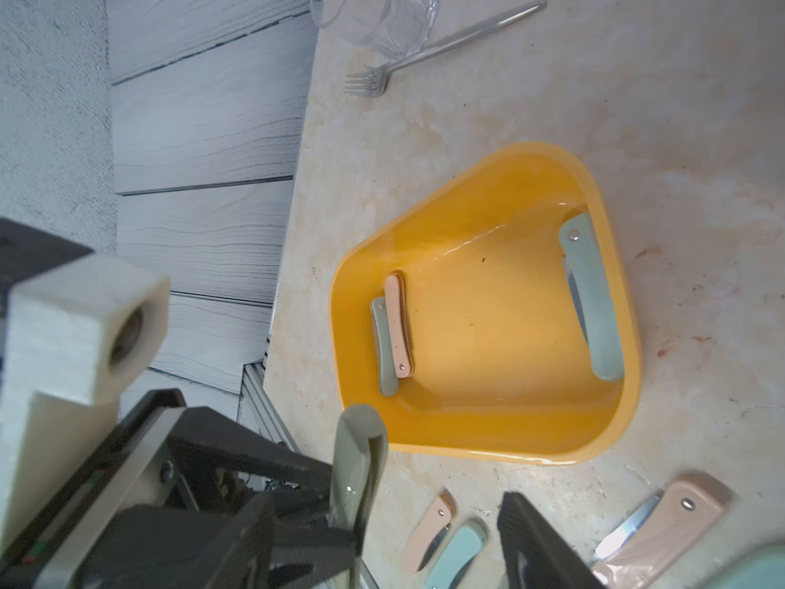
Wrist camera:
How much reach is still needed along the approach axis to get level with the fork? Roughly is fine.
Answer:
39 centimeters
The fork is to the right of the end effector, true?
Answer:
Nope
